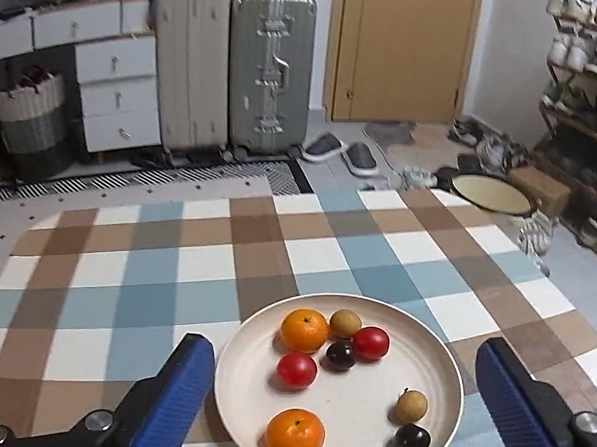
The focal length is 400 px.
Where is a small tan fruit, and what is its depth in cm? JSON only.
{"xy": [411, 406], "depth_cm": 28.6}
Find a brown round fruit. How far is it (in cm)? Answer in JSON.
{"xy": [346, 321], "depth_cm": 35.6}
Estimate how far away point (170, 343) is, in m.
0.34
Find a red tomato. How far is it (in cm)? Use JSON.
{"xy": [296, 370], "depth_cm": 30.2}
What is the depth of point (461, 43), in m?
2.31
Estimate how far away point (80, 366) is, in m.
0.29
